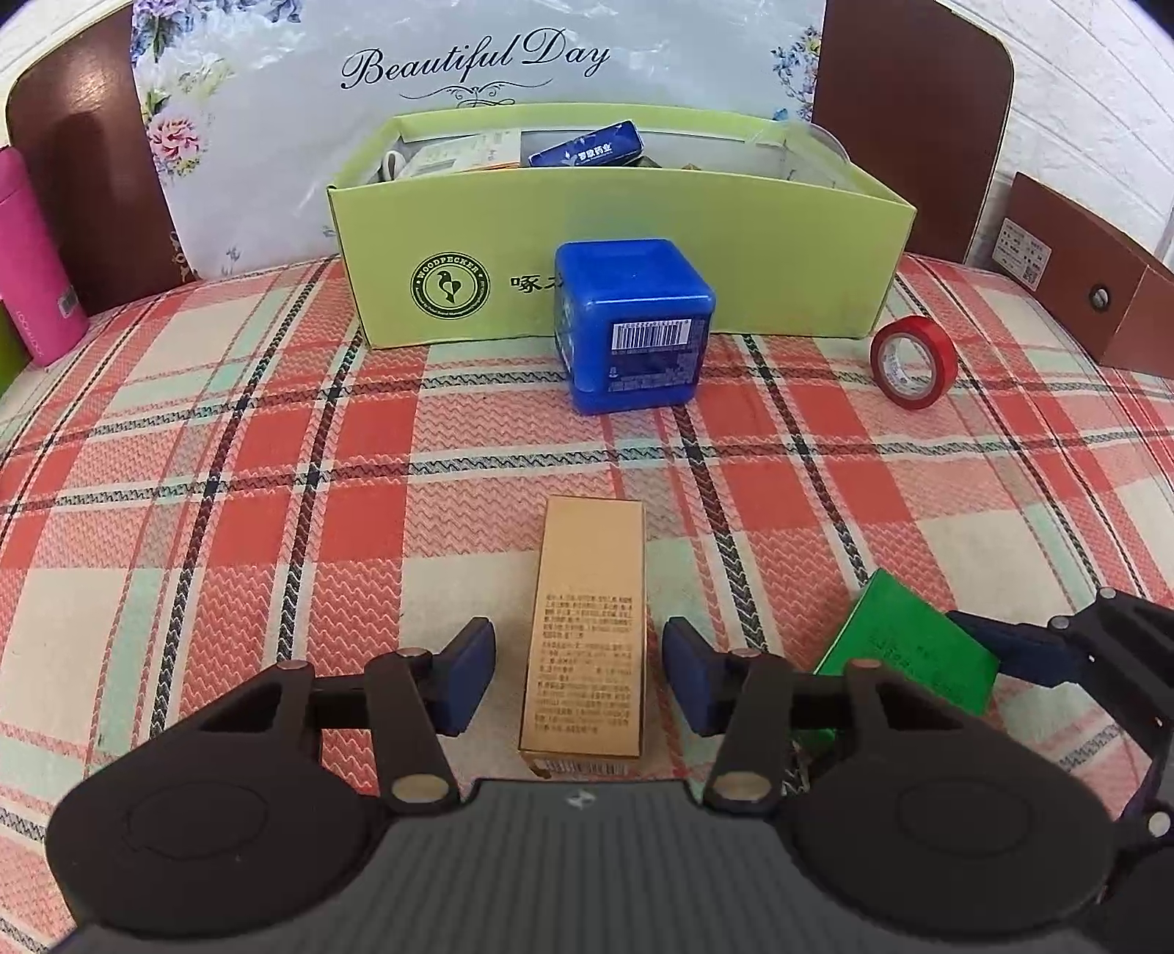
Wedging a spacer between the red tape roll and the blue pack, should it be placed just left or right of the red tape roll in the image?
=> left
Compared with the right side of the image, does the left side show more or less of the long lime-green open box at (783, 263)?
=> less
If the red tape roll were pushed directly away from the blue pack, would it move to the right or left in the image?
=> right
